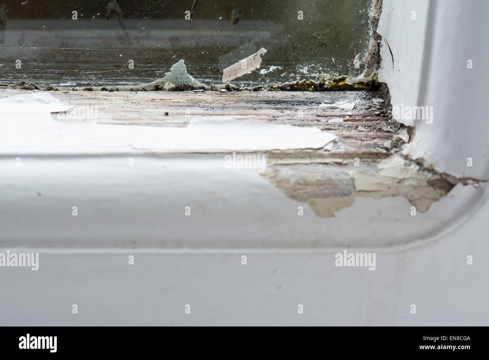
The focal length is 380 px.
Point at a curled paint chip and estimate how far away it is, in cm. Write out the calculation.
Location: (243, 66)
Edges: (222, 79), (266, 52)
Size in pixels = √((266 − 222)² + (79 − 52)²) = 52 px
Real size ≈ 2.0 cm
Distance = focal length × real size / size in pixels = 380 × 2.0 / 52 = 14.6 cm
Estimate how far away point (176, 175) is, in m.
0.097
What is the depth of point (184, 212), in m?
0.096
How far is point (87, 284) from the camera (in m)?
0.100
